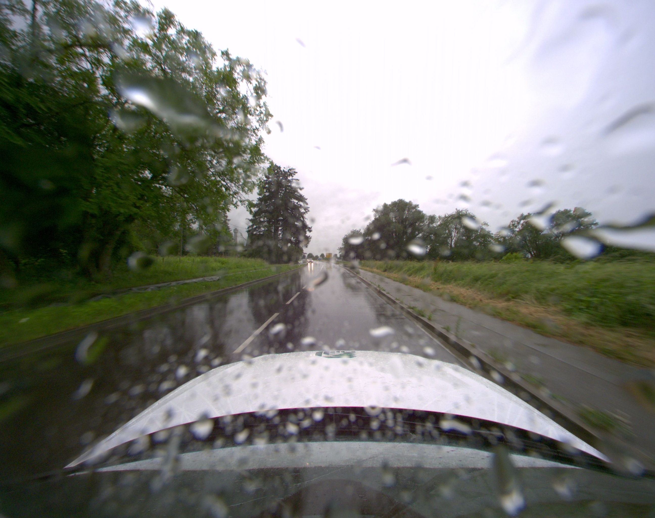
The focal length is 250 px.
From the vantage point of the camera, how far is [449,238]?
67.9 m

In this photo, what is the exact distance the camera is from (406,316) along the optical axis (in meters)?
6.72

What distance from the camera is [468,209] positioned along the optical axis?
64.8m

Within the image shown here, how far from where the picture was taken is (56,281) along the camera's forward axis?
1057 cm

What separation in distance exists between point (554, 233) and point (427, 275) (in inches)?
3276

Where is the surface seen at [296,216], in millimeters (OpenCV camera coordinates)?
(-8342, -9569, 57971)

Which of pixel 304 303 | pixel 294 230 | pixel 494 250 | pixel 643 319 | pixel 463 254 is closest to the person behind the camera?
pixel 643 319

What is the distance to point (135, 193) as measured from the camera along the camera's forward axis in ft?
28.1

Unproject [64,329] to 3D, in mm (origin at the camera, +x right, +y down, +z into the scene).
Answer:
(-5502, 1467, 5031)

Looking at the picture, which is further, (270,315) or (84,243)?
(84,243)

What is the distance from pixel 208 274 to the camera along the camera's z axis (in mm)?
18183

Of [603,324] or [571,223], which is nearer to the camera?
[603,324]

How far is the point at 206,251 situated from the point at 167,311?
54540 mm

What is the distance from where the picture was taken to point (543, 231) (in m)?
72.8

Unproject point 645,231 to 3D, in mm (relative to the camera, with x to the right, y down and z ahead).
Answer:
(95785, -7972, 74993)

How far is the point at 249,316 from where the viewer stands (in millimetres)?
6597

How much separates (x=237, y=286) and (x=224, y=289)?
153cm

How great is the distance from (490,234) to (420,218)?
711 inches

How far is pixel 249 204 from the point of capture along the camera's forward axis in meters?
12.3

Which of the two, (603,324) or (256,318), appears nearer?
(603,324)

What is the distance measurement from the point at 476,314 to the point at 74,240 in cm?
1625

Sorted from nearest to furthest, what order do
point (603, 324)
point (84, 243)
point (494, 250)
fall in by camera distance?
point (603, 324)
point (84, 243)
point (494, 250)

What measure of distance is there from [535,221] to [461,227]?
2718cm
